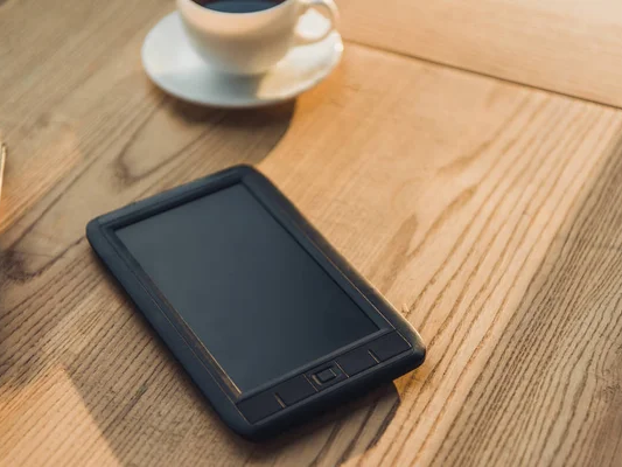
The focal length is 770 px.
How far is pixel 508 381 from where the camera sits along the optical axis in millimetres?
625

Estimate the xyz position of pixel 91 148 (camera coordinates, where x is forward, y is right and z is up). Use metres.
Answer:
(0.84, -0.24, 0.09)

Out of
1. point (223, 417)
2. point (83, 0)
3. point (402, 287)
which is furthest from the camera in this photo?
point (83, 0)

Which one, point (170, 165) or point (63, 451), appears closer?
point (63, 451)

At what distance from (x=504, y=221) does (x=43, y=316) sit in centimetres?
44

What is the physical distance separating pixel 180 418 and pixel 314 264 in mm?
180

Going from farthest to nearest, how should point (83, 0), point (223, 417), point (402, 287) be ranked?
point (83, 0), point (402, 287), point (223, 417)

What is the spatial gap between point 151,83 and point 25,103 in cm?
14

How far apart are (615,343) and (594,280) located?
7 centimetres

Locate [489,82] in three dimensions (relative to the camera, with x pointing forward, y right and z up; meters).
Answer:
(0.92, 0.21, 0.18)

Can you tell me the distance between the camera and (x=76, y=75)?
3.05ft

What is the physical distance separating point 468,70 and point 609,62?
0.58 feet

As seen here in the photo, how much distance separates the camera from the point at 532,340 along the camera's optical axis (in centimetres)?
65

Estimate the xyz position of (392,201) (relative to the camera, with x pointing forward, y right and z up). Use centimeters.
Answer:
(78, 8, 3)

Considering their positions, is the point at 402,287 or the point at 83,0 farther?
the point at 83,0

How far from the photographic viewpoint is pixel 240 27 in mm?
827

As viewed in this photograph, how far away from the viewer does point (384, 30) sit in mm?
1001

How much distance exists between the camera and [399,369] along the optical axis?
2.01 ft

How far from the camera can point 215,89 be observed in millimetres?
886

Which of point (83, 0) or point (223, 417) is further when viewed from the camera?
point (83, 0)

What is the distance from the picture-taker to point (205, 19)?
83 cm

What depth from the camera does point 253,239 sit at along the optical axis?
2.33ft

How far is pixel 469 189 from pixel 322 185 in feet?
0.49
